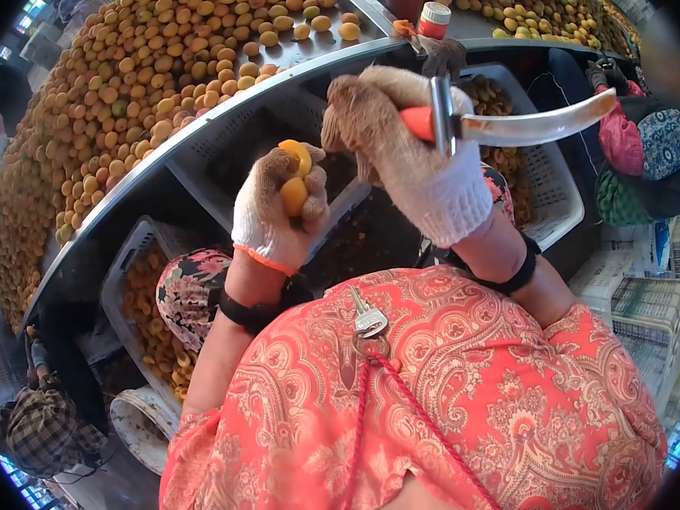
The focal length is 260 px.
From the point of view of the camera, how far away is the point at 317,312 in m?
0.222

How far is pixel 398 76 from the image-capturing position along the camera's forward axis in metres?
0.110

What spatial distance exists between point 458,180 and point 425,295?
101 mm

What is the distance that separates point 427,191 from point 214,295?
224mm

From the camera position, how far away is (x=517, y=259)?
0.540 feet

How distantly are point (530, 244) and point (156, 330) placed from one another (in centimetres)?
78.9

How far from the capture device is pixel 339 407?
0.150 meters

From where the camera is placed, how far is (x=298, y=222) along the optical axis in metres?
0.256

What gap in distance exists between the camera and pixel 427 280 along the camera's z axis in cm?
21.0

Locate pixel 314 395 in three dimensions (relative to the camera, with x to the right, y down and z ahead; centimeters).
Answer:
(-1.7, 9.3, 15.5)

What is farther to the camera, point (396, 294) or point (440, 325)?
point (396, 294)

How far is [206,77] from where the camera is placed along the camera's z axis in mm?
406

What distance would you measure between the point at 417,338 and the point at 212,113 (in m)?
0.438

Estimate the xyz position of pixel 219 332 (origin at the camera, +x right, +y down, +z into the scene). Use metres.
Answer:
(-0.124, 0.080, 0.240)

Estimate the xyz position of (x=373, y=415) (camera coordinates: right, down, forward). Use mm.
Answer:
(22, 104, 145)

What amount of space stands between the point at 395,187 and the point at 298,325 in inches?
5.46

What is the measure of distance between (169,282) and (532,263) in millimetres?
440

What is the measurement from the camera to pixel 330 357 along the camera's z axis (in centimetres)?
17.9

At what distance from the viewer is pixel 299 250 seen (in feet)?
0.863
